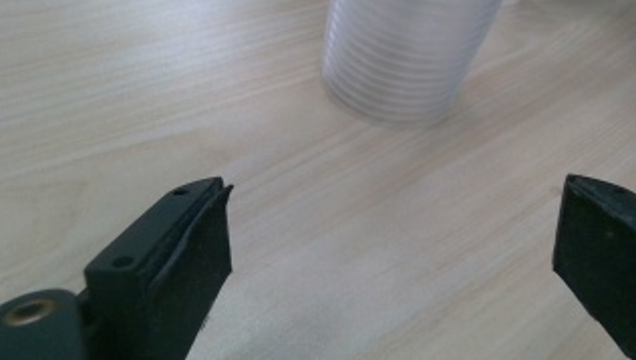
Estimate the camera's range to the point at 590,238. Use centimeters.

The z-distance from the camera to the point at 590,238 is 8.3 centimeters.

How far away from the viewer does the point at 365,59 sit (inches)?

From the viewpoint of this photo, the point at 365,59 is 7.2 inches away.

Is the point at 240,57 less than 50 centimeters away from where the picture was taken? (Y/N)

Y

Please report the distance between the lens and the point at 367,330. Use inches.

The point at 367,330 has a depth from the camera of 5.8 inches.

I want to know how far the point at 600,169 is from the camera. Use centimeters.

The estimated depth of the point at 600,169 from the camera is 20.7 centimeters.

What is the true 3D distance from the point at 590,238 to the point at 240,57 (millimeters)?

The direct distance between the point at 590,238 and the point at 240,57 works out to 181 millimeters.

